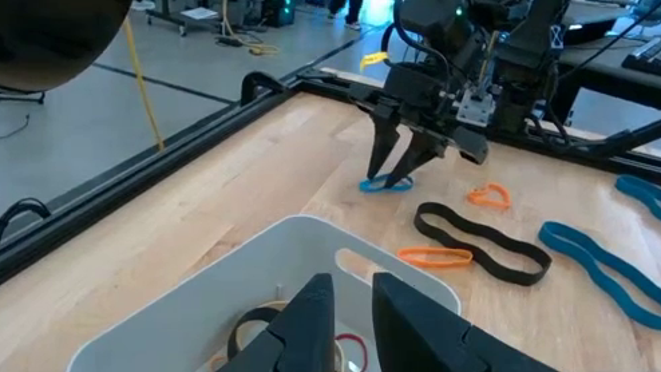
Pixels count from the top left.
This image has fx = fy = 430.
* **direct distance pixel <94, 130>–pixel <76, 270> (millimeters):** 2315
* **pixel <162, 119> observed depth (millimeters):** 2584
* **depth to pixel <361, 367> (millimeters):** 305
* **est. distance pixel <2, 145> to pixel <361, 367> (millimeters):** 2461
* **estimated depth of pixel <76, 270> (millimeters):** 343
